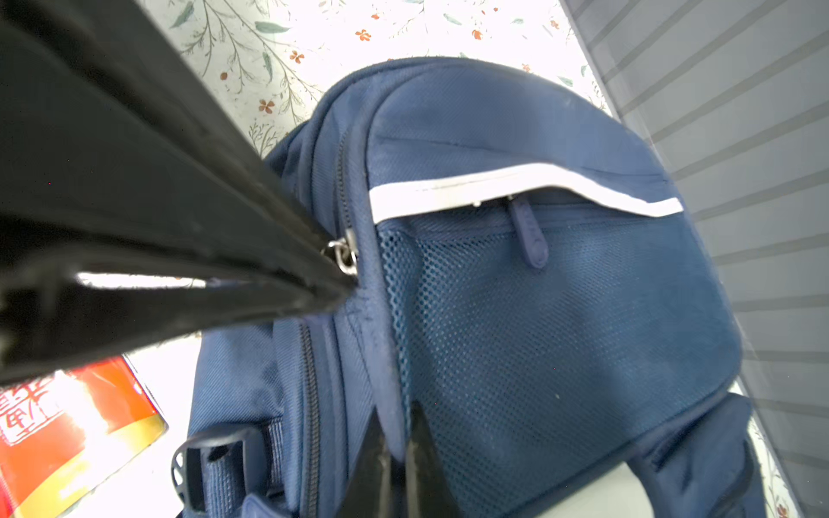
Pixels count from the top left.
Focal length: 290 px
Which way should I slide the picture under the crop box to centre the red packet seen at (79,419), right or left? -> right
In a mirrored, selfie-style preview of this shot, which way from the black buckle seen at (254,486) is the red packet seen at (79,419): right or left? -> right
